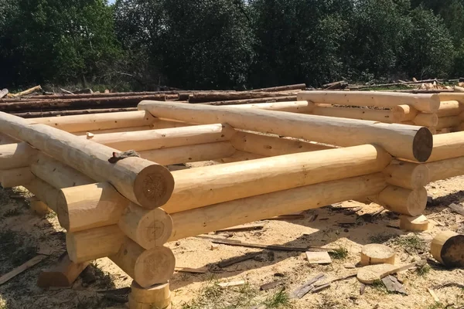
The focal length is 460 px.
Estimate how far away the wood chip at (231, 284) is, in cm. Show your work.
Endpoints: (218, 285), (245, 282)
Actual size ~ 25.1 cm
Size in the image = sqrt((245 - 218)**2 + (285 - 282)**2) = 27 px
Depth = focal length * actual size / size in the image = 460 * 25.1 / 27 = 427.6 cm
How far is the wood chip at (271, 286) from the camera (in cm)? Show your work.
Endpoints: (259, 289), (283, 281)
Actual size ~ 22.3 cm
Size in the image = sqrt((283 - 259)**2 + (289 - 281)**2) = 25 px
Depth = focal length * actual size / size in the image = 460 * 22.3 / 25 = 410.3 cm
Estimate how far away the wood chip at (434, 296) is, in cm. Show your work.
Endpoints: (429, 288), (438, 302)
Actual size ~ 14.5 cm
Size in the image = sqrt((438 - 429)**2 + (302 - 288)**2) = 17 px
Depth = focal length * actual size / size in the image = 460 * 14.5 / 17 = 392.4 cm
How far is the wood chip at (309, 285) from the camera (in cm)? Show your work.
Endpoints: (291, 298), (323, 274)
Actual size ~ 35.6 cm
Size in the image = sqrt((323 - 291)**2 + (298 - 274)**2) = 40 px
Depth = focal length * actual size / size in the image = 460 * 35.6 / 40 = 409.4 cm
